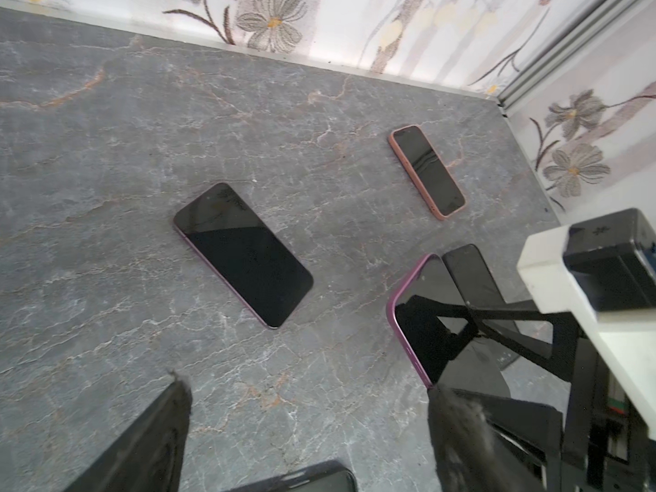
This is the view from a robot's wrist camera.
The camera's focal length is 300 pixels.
Input: Taking max over x of the image's centre point and the black phone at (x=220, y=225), which would be picked, the centre or the object?
1) the centre
2) the object
Output: 1)
Input: After a quarter turn to the right, which edge would the black phone be closer to, the top or bottom?
1) bottom
2) top
Output: 2)
